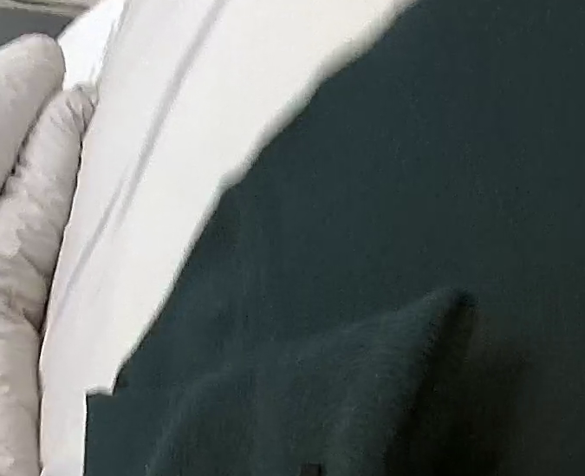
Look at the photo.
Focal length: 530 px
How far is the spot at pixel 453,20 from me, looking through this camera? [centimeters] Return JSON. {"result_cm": 18.6}
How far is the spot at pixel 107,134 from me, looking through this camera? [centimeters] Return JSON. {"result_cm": 67.9}
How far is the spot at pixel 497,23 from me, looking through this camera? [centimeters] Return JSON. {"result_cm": 16.8}
